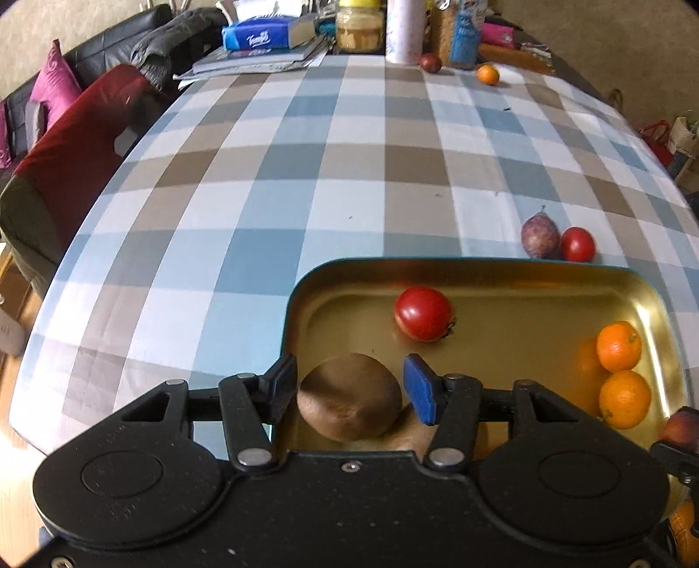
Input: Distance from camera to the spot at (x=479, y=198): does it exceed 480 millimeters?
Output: no
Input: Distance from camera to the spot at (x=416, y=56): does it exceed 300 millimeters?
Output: yes
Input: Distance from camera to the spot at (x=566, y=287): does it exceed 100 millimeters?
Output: yes
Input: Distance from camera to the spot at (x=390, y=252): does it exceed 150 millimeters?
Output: yes
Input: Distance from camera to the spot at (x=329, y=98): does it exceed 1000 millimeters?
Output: no
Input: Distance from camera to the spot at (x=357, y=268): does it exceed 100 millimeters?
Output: yes
